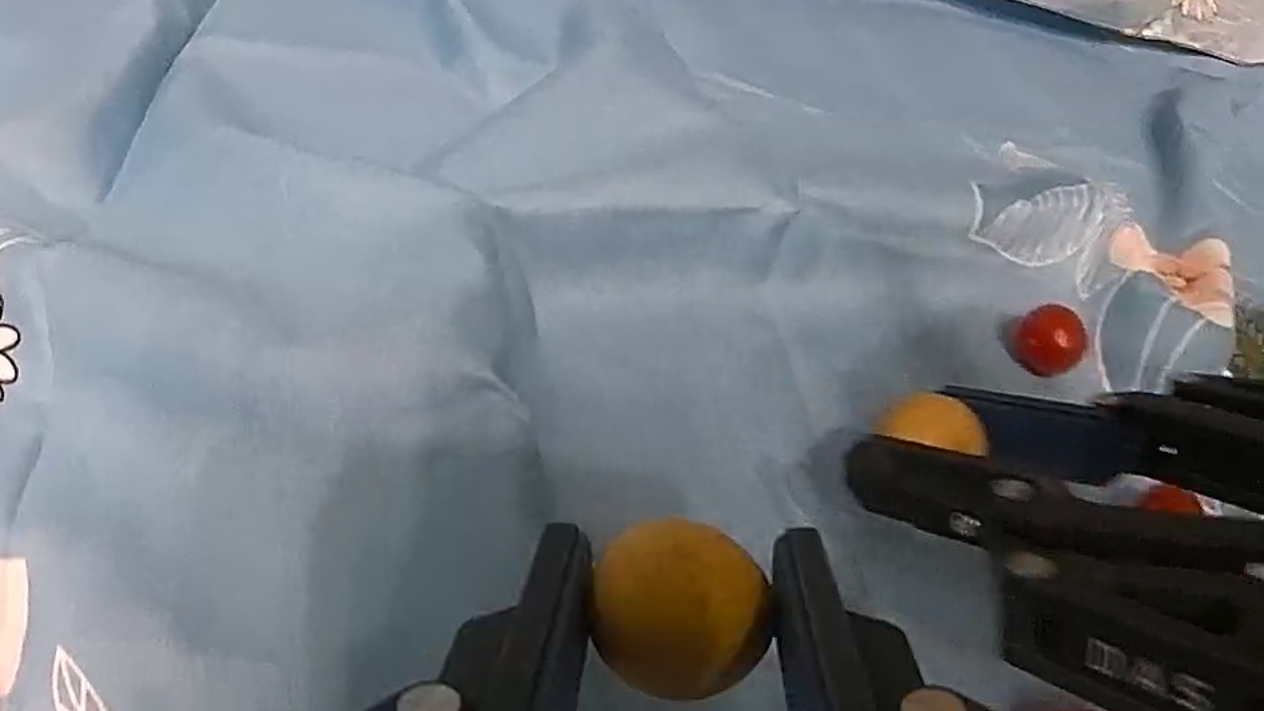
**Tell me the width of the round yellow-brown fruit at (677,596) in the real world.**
0.9 in

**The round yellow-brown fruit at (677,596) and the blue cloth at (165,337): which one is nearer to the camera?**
The round yellow-brown fruit

